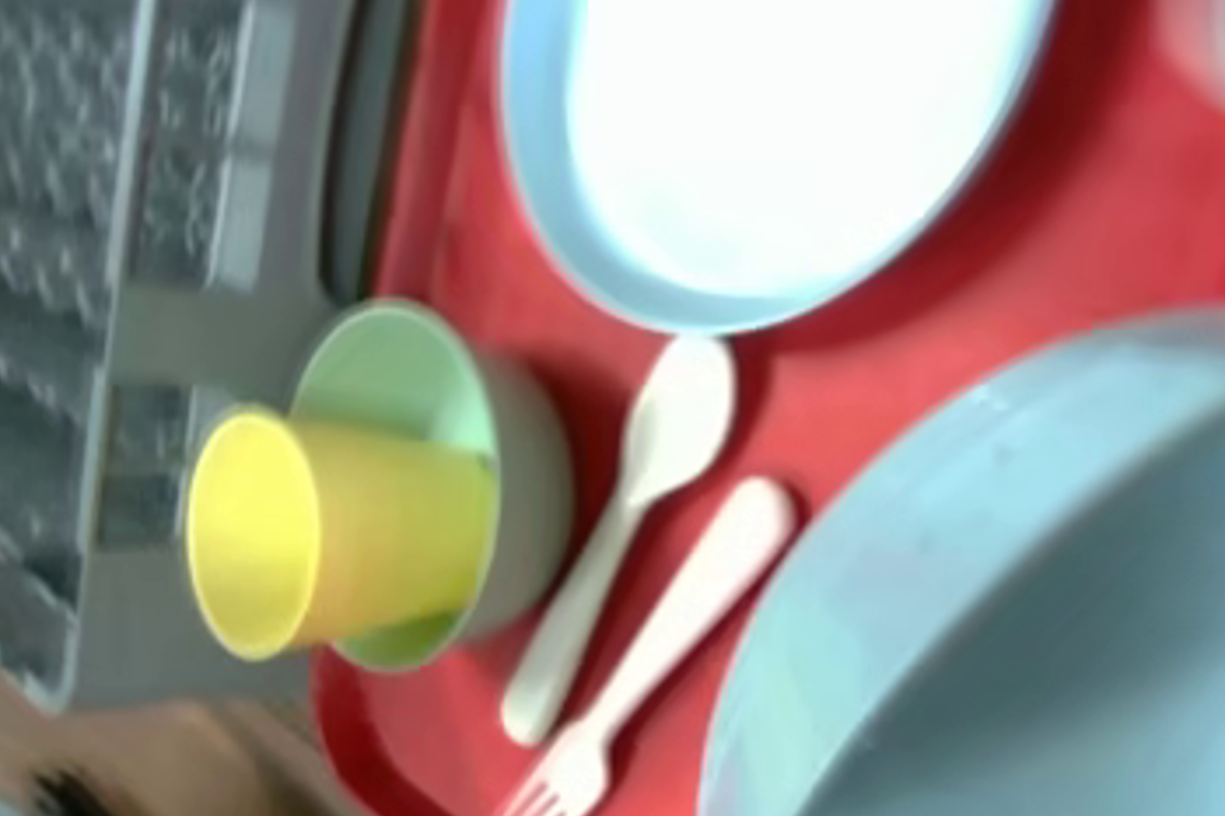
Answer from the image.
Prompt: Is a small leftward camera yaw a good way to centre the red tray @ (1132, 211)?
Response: No.

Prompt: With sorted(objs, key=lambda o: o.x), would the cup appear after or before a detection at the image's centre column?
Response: Before.

